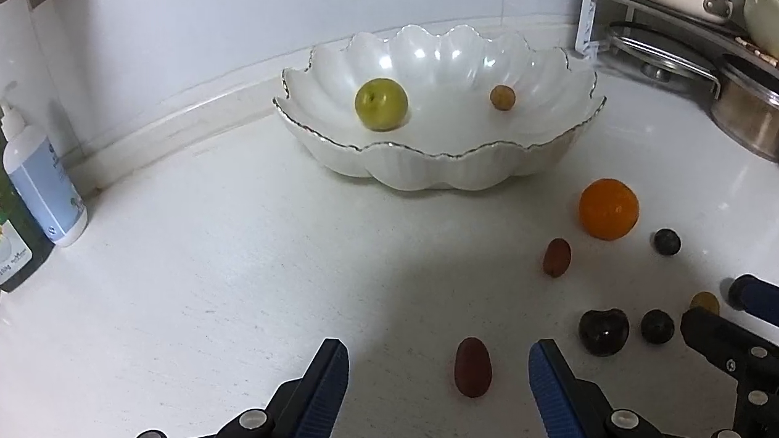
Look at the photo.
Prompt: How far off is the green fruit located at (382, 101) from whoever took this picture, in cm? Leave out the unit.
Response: 31.2

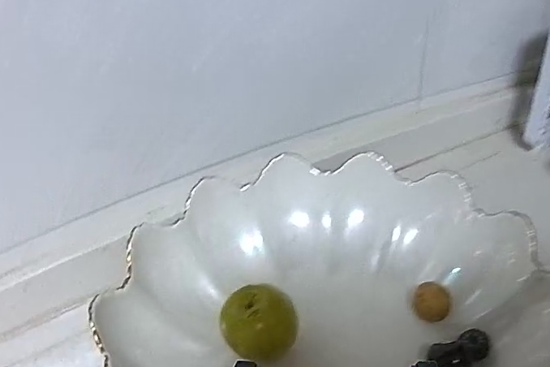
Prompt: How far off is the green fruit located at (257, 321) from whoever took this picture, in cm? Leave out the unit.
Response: 28.5

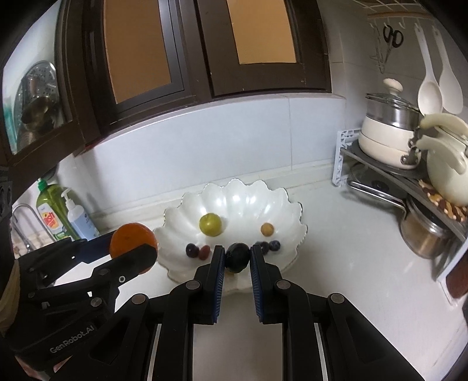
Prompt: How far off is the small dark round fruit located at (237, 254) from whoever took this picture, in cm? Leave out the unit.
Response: 11.2

